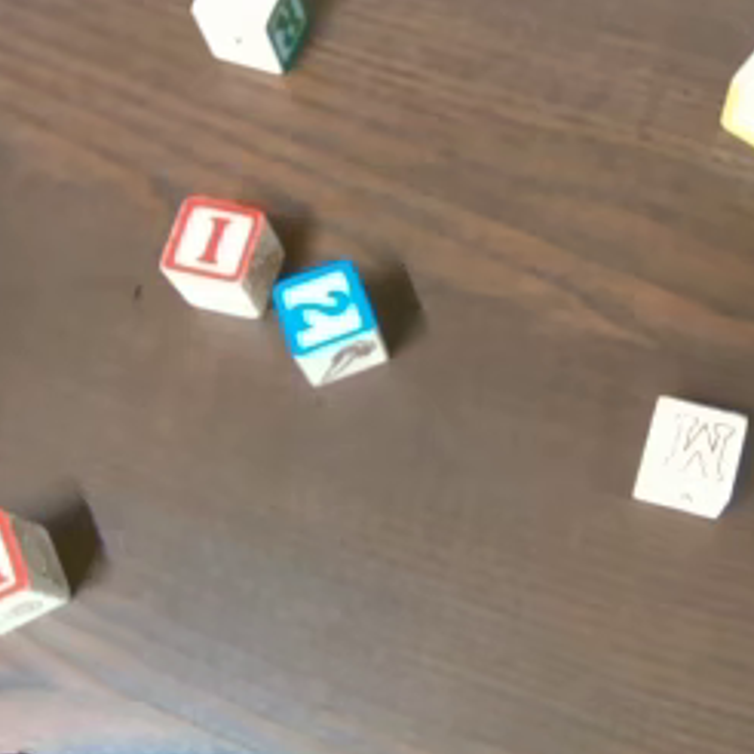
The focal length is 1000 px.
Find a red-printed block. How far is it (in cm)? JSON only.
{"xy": [225, 252], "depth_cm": 34.9}
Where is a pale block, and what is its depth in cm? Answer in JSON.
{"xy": [691, 467], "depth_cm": 32.4}
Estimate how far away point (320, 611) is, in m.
0.344
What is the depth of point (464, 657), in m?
0.338
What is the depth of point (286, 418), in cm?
36.4
